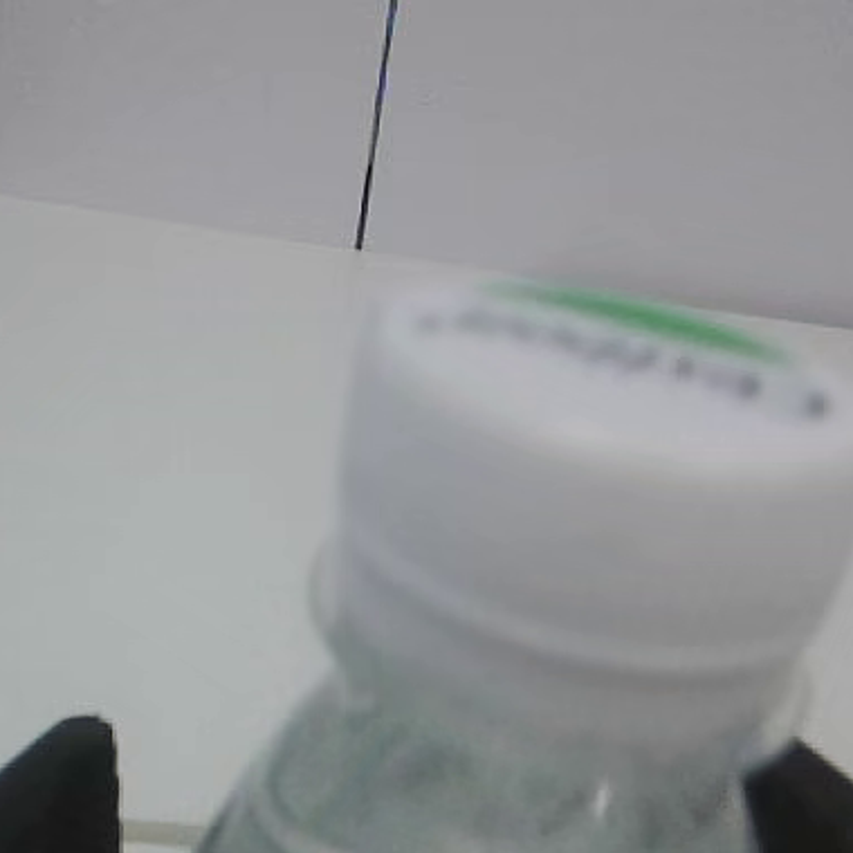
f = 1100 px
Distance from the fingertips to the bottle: 233 mm.
